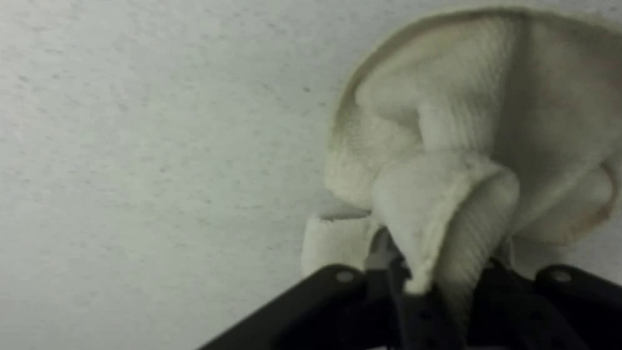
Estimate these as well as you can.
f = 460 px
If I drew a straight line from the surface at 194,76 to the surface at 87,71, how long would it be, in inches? 2.0in.
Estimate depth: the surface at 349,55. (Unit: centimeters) 20.2cm.
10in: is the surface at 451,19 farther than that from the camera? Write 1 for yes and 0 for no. 0
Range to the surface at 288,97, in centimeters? 21.7cm.
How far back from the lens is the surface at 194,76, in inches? 8.6in.
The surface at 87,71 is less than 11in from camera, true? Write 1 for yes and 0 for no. 1
